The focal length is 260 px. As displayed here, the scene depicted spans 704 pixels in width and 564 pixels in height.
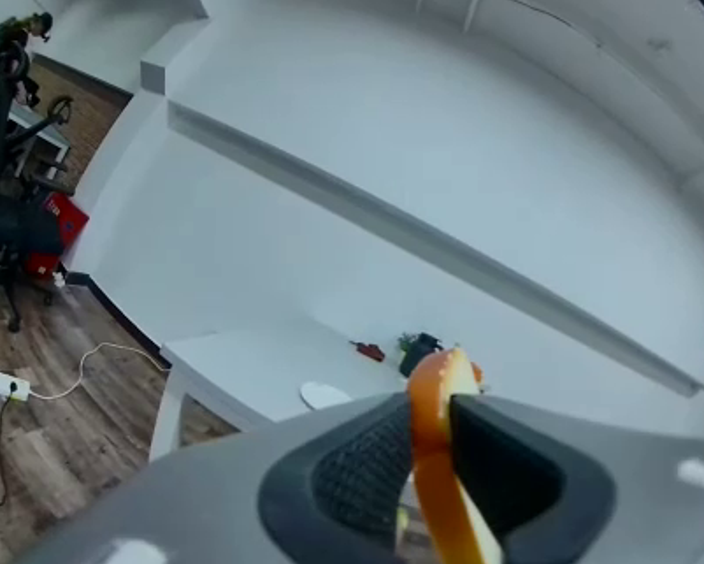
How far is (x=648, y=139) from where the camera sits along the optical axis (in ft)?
3.445

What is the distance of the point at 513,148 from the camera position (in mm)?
1243

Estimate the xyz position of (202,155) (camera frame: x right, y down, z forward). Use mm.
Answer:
(-1010, -793, 1602)

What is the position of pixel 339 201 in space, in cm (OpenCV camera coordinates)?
(-7.9, -45.3, 147.6)

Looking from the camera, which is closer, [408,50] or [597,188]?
[597,188]

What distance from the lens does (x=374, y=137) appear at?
133.1 cm

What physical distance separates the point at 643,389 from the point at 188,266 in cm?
323.4

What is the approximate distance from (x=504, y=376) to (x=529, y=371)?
0.543 ft

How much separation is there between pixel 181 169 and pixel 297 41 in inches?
44.99

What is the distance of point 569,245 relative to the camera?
46.16 inches

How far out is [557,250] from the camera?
118.0cm

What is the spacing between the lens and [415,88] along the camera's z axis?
1.329 metres

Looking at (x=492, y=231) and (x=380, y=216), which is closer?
(x=492, y=231)

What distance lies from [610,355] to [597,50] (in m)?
2.092

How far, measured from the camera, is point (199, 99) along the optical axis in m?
1.477

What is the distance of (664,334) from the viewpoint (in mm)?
1042

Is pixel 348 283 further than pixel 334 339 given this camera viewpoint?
Yes

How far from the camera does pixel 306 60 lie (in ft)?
4.650

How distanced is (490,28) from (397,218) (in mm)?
1604

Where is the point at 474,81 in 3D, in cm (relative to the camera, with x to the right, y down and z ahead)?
(71.8, -129.1, 129.2)

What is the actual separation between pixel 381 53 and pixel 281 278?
1536 millimetres
